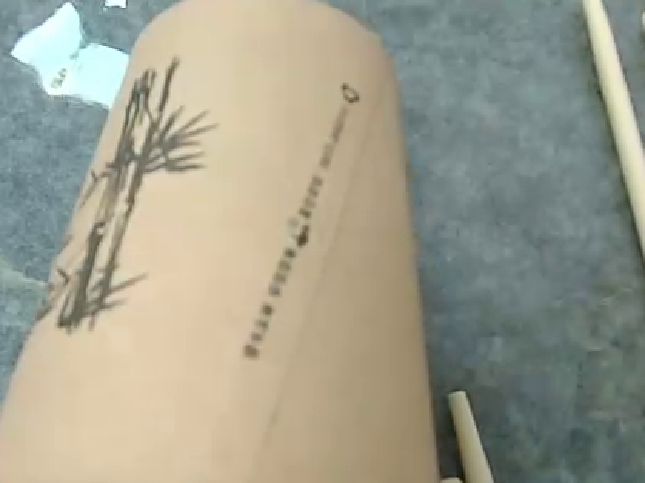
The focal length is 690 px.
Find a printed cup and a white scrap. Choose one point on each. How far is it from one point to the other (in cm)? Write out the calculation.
Printed cup: at (234, 276), depth ≈ 8.5 cm
White scrap: at (73, 53), depth ≈ 18.4 cm
Gap across the image ≈ 8.3 cm
Depth gap = 18.4 - 8.5 = 9.9 cm
Total distance = sqrt(gap across the image^2 + depth gap^2) = sqrt(8.3^2 + 9.9^2) = 12.9 cm
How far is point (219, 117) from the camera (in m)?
0.099
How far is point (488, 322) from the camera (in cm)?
15.7
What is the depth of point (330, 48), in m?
0.107
